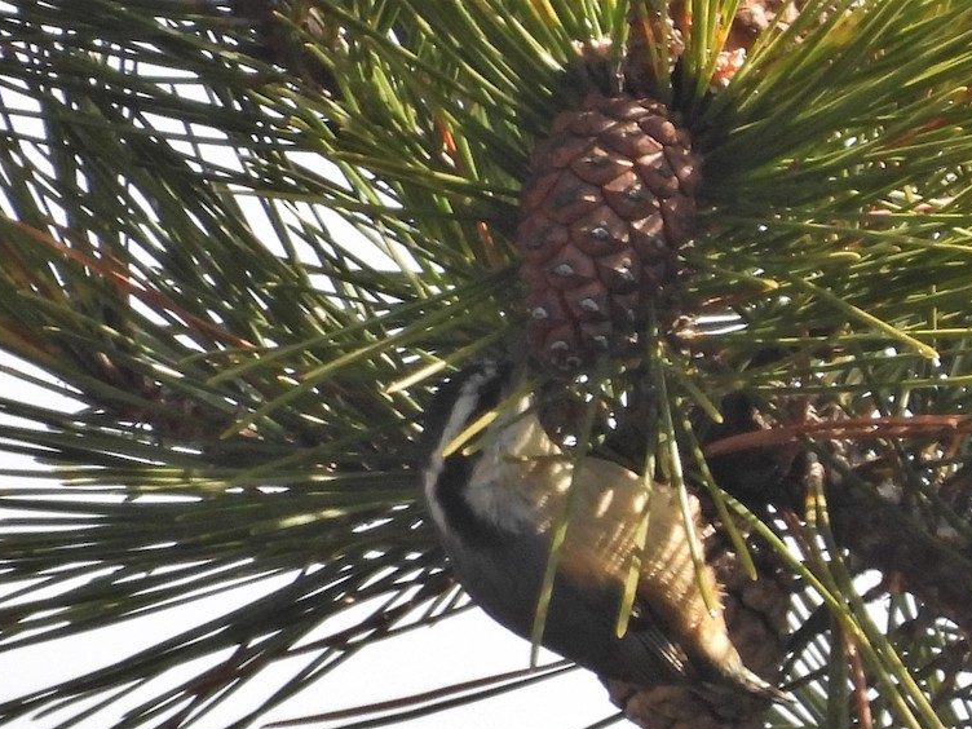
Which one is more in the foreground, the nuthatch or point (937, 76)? Point (937, 76).
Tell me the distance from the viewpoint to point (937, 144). 21.3 inches.
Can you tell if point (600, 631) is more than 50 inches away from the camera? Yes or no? No.
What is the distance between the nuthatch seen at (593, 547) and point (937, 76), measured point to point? 8.1 inches.
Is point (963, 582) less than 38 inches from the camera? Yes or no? Yes.
